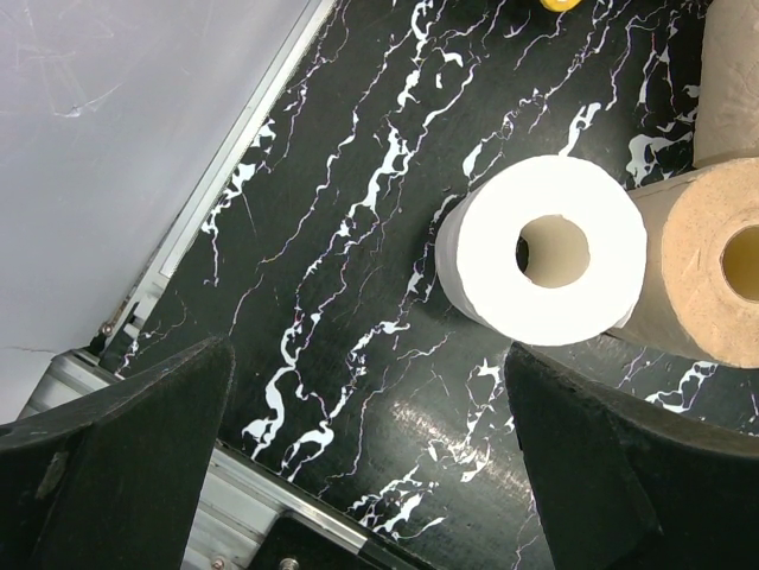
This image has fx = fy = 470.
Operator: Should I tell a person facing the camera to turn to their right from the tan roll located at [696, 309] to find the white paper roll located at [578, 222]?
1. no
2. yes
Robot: 2
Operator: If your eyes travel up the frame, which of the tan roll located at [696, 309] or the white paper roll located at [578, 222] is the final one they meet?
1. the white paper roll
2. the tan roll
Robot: 1
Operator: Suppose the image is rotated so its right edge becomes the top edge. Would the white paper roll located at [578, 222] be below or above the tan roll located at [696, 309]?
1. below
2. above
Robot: 1
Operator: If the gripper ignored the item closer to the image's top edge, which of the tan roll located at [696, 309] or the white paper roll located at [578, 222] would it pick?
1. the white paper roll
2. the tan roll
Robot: 2
